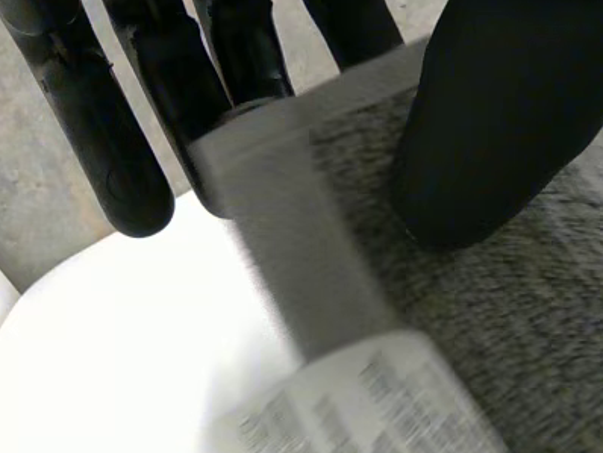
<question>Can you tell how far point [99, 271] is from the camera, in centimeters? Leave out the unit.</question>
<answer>44.9</answer>
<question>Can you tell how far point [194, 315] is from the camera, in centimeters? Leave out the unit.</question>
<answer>30.6</answer>
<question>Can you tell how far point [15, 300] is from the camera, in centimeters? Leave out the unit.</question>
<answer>50.1</answer>
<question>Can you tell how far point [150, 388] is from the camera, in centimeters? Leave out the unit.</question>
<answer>26.7</answer>
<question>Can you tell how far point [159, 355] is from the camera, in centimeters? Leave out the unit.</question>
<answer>28.9</answer>
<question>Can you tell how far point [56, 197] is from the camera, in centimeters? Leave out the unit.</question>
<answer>50.9</answer>
